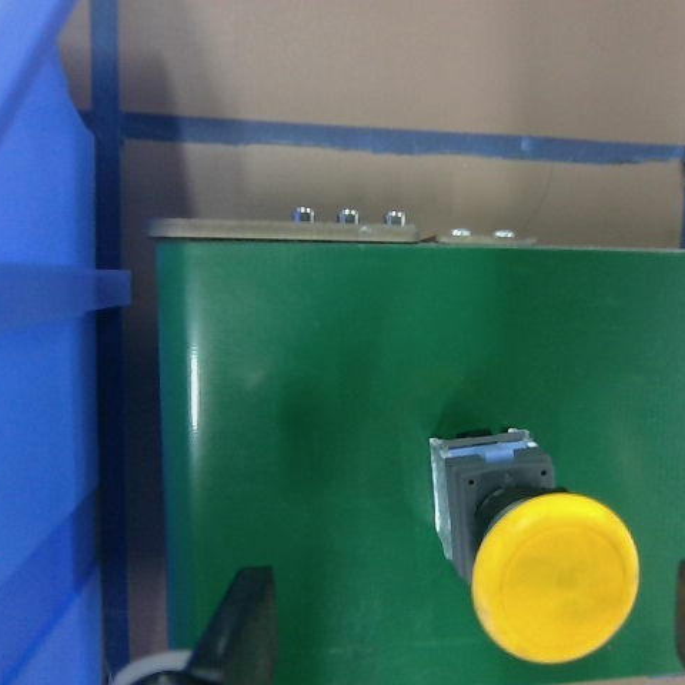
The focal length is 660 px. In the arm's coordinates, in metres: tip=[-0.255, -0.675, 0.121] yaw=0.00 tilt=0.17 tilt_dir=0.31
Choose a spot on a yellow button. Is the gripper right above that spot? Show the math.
Yellow button: at (554, 575)
Spot straight below the gripper: (470, 582)
Error right in the picture ~ 0.018 m
Error up in the picture ~ 0.003 m
Picture right, in the arm's axes = (cos(yaw), sin(yaw)) = (cos(0.00), sin(0.00)) = (1.000, 0.000)
Picture up, in the arm's axes = (-sin(yaw), cos(yaw)) = (0.000, 1.000)
Move = error right * picture right + error up * picture up = 0.018 * (1.000, 0.000) + 0.003 * (0.000, 1.000) = (0.018, 0.003) m
New position = tip + move = (-0.255, -0.675) + (0.018, 0.003) = (-0.237, -0.672) m
Length of the move = sqrt(0.018**2 + 0.003**2) = 0.018 m
Lined up (within 0.02 m)? 0.018 < 0.02, so yes
